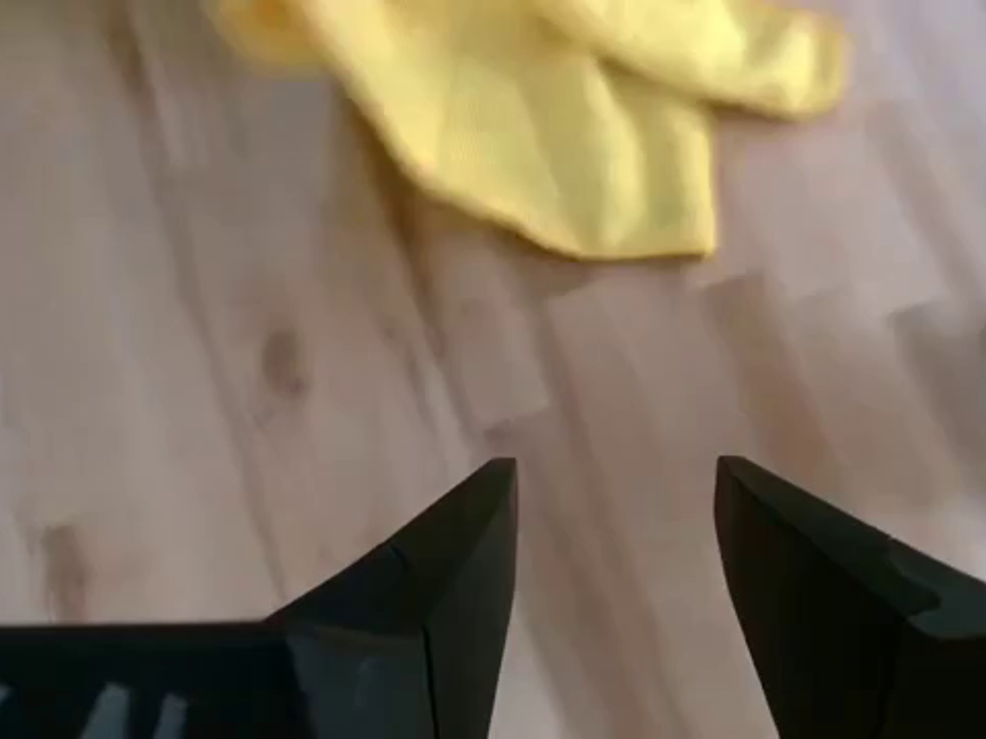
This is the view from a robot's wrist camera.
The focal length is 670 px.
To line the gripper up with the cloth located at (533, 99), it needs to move 2.5 centimetres to the left.
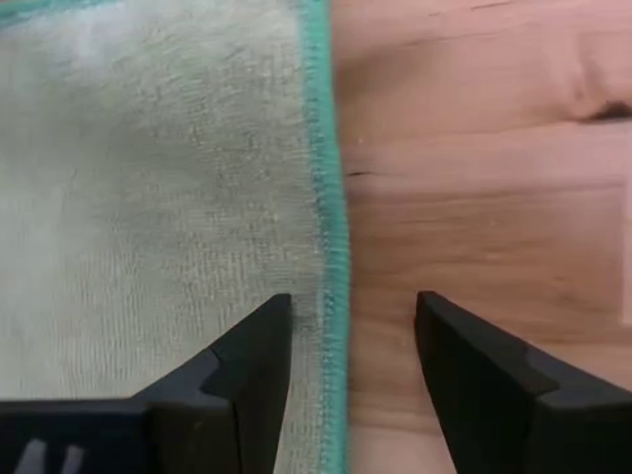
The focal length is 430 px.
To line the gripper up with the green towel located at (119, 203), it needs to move 7.3 centimetres to the left.
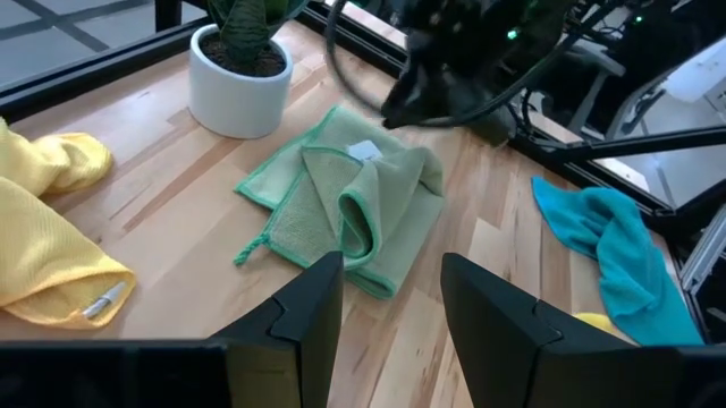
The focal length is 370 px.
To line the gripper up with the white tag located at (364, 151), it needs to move 1.2 centimetres to the left.
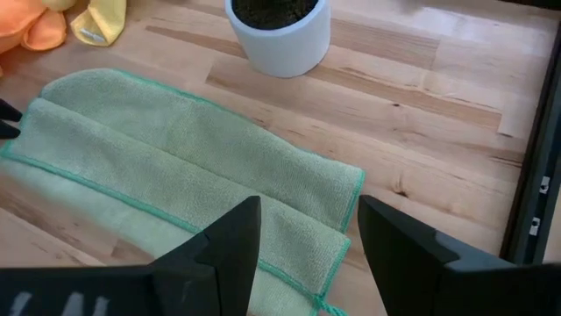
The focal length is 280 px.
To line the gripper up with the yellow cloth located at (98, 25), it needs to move 24.6 centimetres to the left.
